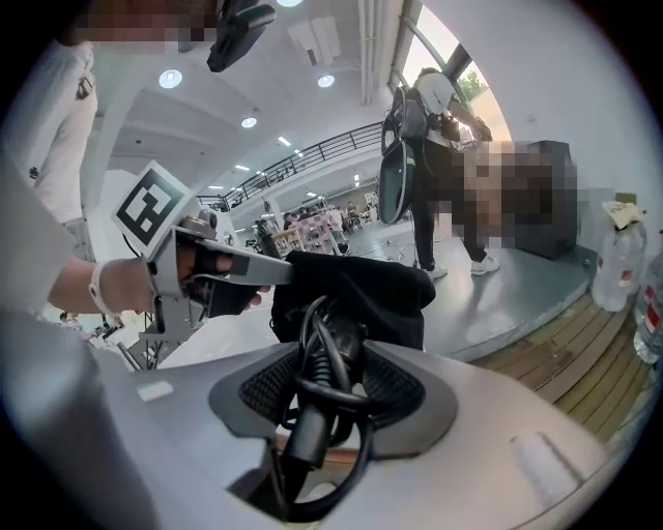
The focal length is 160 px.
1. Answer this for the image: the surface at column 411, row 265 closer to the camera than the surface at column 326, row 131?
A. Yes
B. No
A.
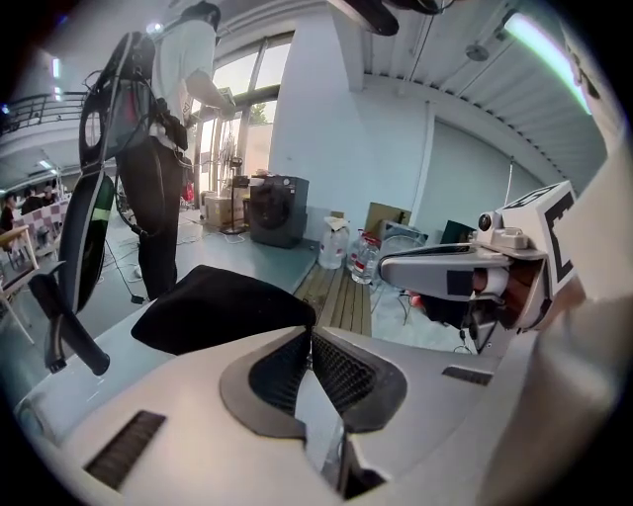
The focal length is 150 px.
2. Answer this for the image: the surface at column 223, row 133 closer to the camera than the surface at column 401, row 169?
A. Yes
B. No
B.
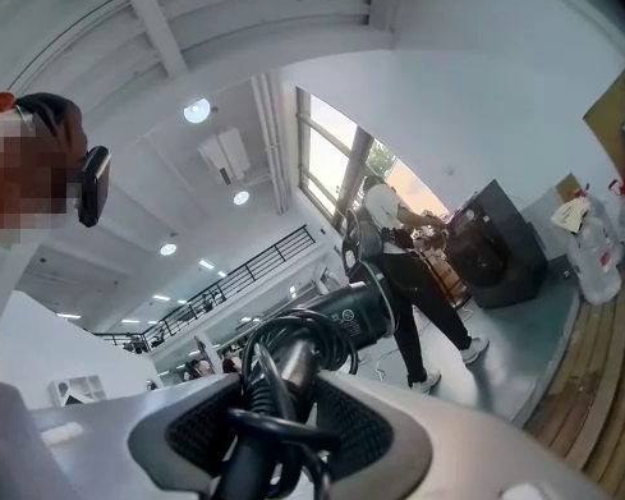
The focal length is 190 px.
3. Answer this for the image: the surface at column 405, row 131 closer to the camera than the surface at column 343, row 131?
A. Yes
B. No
A.
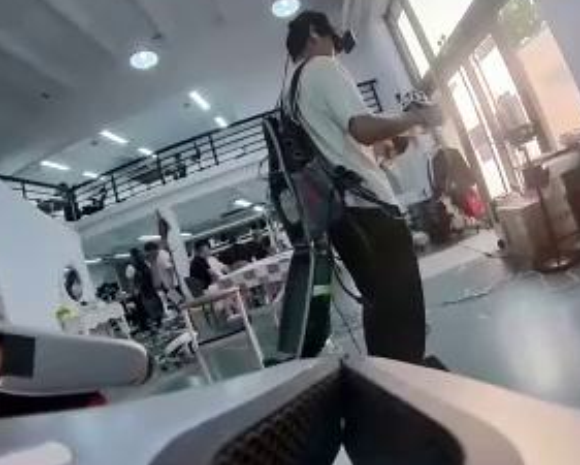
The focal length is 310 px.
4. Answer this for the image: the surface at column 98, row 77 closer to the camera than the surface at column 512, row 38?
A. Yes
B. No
B.
